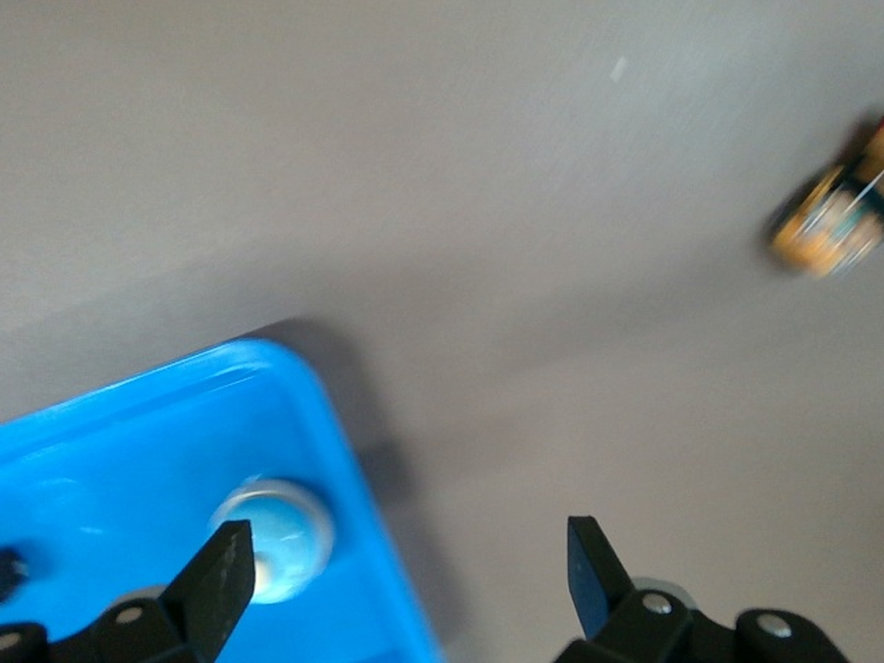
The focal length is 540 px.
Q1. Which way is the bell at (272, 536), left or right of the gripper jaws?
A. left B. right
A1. A

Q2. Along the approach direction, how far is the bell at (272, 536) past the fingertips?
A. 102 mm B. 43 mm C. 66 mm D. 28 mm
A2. A

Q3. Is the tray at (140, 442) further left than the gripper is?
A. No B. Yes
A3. B

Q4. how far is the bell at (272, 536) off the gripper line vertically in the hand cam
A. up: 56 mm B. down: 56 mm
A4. B

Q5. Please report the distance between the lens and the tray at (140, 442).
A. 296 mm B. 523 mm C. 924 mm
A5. A

